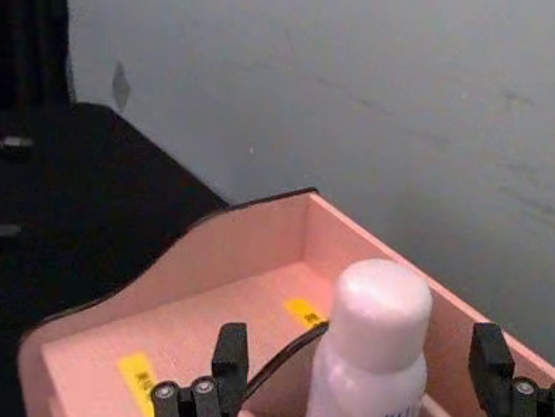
The depth of the point at column 137, row 31 is 73.0 centimeters.
For the point at column 205, row 283 versus the point at column 33, row 31, closer to the camera is the point at column 205, row 283.
The z-distance from the camera to the point at column 43, row 102 is 97.7 centimeters.
As the crow flies, the point at column 33, row 31 to the point at column 315, row 175 is 64.3 centimeters.
The point at column 137, row 31 and the point at column 197, row 129 sit about 17.6 centimeters from each other.
The distance of the point at column 205, row 283 from the point at column 43, row 102 is about 74.6 centimeters.
For the point at column 315, row 175 versus the point at column 285, row 372, the deeper object is the point at column 315, row 175.
